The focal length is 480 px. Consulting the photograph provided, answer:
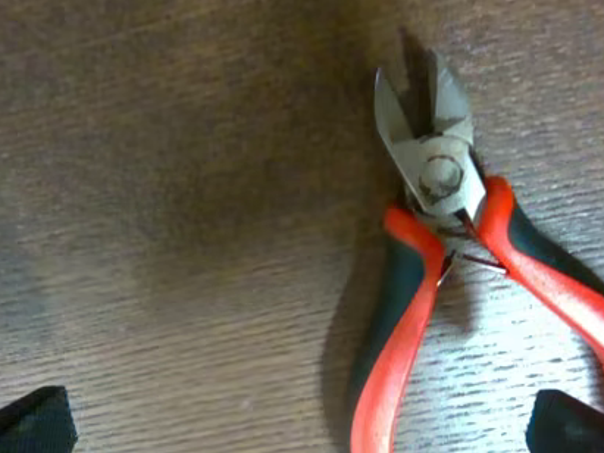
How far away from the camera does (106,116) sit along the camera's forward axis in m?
0.097

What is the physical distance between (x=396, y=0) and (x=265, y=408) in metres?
0.096

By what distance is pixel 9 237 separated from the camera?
0.104 metres

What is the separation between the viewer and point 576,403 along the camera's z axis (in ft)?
0.271

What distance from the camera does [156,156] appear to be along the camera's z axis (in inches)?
3.90

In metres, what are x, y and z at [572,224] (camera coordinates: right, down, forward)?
(0.059, 0.000, 0.103)

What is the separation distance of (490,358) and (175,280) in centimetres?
7.6

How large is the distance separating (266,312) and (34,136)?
0.062 meters

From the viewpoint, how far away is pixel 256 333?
11.2cm

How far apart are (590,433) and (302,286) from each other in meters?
0.060

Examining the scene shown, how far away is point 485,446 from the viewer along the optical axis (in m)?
0.122

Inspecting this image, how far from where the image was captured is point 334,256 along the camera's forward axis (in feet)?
0.347

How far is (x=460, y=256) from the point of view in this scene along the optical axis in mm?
104

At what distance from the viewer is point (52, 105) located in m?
0.096

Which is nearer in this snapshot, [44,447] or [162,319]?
[44,447]

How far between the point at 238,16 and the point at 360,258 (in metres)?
0.055

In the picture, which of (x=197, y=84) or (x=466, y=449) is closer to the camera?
(x=197, y=84)

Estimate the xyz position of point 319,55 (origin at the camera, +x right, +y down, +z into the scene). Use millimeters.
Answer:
(3, -33, 93)

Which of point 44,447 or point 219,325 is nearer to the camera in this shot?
point 44,447

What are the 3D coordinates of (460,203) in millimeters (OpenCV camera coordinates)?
(30, -4, 91)
